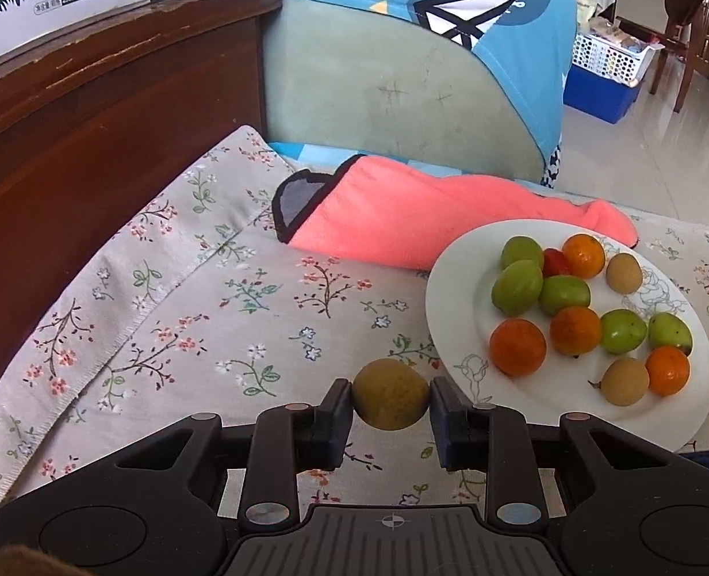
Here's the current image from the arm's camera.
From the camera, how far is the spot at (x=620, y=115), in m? 1.454 m
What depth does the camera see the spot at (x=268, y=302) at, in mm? 272 mm
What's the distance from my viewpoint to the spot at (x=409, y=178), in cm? 32.8 cm
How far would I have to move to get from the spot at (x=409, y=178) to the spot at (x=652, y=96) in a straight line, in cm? 252.6 cm
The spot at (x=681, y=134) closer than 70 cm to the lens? No
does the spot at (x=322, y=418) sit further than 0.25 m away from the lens No
